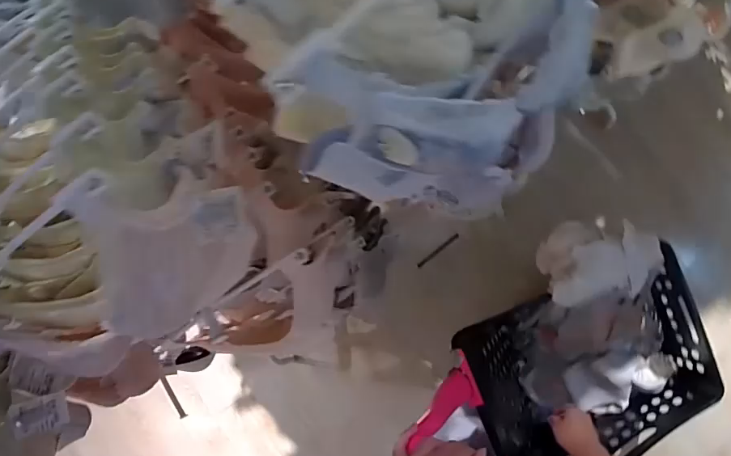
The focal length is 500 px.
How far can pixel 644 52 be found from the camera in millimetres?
647

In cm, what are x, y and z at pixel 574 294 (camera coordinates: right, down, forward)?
(35.8, 12.5, 81.1)

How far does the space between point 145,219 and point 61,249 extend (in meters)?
0.17

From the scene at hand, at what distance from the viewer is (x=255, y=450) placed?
57.80 inches

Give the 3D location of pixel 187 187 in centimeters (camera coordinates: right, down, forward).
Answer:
(-15.3, -3.1, 40.9)

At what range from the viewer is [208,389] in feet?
5.06

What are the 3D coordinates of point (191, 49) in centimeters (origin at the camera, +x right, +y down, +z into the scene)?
(-31.1, -29.9, 79.4)

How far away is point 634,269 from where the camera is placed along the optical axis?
2.630 ft

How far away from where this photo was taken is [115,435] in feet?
5.07

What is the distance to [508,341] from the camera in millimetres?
1173

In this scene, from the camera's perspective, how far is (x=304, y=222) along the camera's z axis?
0.76 m

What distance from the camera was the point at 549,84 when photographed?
35.8 centimetres

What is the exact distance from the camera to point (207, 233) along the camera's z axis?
432mm
